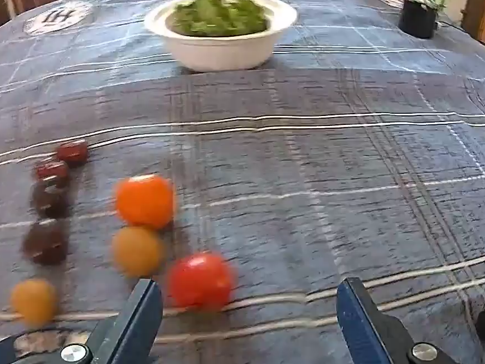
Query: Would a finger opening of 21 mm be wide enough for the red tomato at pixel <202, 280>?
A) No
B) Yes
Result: A
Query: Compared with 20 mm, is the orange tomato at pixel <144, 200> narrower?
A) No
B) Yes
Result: A
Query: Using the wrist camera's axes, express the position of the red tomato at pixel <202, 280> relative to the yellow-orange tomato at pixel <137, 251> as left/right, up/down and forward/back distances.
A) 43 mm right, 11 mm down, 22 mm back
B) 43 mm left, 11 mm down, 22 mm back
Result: A
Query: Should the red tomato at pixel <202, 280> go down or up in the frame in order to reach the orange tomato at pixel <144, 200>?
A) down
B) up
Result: B
